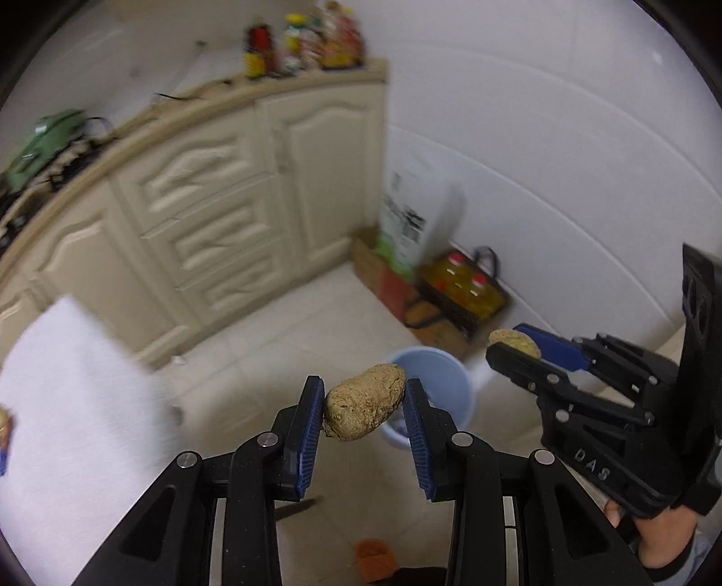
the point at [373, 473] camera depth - 0.702 meters
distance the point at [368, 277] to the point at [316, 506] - 0.798 meters
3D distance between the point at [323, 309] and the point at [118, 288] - 0.728 meters
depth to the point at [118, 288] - 0.585 meters
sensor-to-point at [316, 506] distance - 0.639 meters
